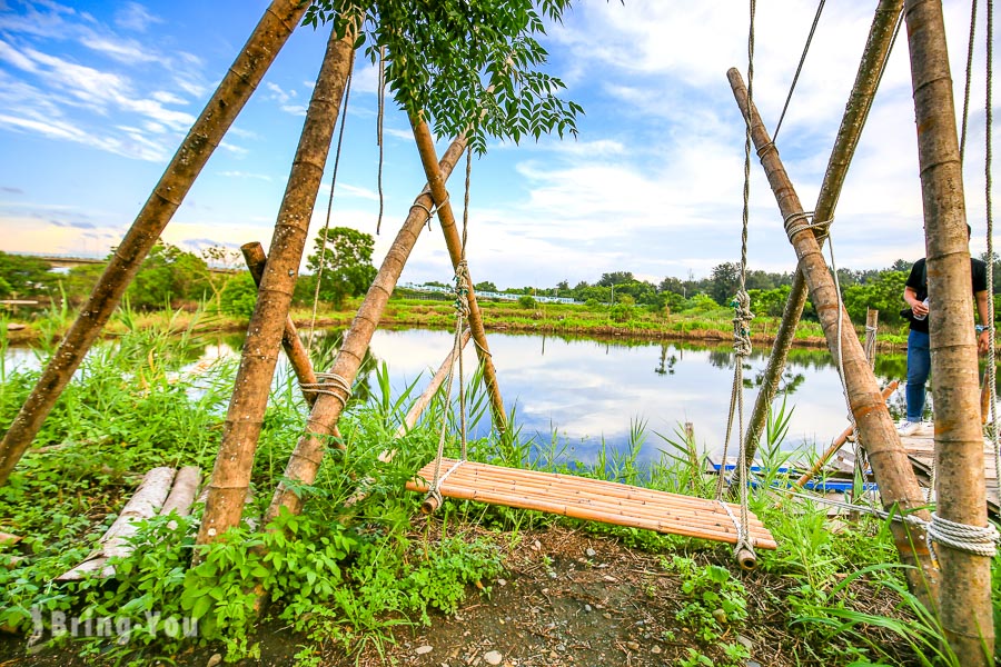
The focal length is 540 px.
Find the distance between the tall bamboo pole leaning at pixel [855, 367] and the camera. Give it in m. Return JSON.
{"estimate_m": 1.76}
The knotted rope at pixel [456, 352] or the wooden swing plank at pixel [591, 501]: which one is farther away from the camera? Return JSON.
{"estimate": "knotted rope"}
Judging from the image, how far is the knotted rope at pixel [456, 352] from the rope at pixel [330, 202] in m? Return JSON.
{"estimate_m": 0.80}
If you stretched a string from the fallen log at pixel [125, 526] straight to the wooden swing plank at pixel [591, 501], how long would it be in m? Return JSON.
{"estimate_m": 1.63}
